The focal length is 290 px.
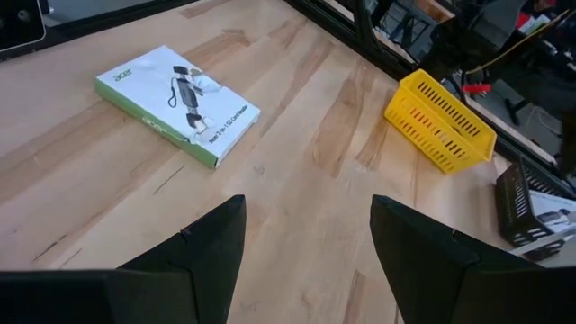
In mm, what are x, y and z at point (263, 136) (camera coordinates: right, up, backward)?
(-23, 24, -290)

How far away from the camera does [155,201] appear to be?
203 millimetres

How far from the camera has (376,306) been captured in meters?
0.231

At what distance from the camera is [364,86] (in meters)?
0.461

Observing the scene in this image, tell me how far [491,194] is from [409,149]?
15.7 centimetres

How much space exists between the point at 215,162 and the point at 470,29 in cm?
43.9

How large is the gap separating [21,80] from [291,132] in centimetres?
22.4

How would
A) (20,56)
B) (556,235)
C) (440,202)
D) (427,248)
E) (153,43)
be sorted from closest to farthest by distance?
(427,248)
(20,56)
(556,235)
(153,43)
(440,202)

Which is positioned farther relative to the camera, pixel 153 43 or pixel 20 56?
pixel 153 43

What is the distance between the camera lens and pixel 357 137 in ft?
1.200

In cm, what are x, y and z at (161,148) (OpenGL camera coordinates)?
(-9.9, 1.0, -23.0)

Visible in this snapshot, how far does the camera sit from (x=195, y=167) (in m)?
0.233

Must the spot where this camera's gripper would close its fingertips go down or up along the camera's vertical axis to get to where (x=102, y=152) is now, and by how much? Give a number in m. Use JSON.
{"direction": "up", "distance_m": 0.024}

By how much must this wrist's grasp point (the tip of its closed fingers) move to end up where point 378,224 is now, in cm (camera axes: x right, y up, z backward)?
(2.0, -0.3, 1.1)

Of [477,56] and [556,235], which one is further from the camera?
[477,56]

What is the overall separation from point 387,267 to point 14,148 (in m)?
0.226

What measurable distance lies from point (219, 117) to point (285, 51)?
0.205 m

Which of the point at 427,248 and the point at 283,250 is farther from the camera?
the point at 283,250

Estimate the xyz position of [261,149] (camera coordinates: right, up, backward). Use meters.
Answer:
(-0.024, 0.010, -0.278)

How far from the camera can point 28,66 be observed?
0.220 metres

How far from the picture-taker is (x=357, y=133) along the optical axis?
37.1 centimetres

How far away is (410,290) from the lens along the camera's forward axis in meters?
0.079

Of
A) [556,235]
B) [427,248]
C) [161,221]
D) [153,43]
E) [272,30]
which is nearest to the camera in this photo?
[427,248]

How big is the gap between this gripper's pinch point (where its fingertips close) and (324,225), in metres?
0.155

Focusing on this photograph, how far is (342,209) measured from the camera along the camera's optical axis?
0.279m

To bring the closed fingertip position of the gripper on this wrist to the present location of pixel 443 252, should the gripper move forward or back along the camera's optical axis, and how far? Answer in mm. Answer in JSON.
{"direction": "back", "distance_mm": 44}

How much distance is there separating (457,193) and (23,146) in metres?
0.453
